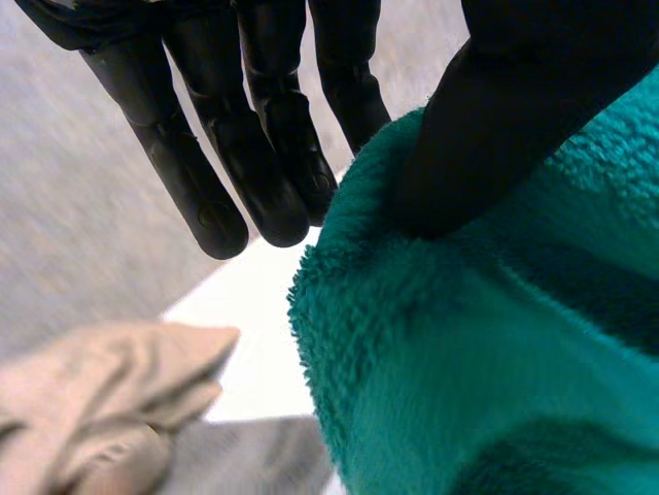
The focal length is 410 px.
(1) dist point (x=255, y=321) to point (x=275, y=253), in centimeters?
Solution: Approximately 17.4 cm.
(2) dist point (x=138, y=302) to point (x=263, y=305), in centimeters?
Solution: Approximately 28.0 cm.
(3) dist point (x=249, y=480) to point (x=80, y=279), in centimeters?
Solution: Approximately 48.1 cm.
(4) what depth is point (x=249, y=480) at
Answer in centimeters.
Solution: Roughly 28.9 cm from the viewpoint.
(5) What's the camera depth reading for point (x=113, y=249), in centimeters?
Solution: That's 63.6 cm.
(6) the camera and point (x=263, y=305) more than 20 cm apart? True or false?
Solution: true
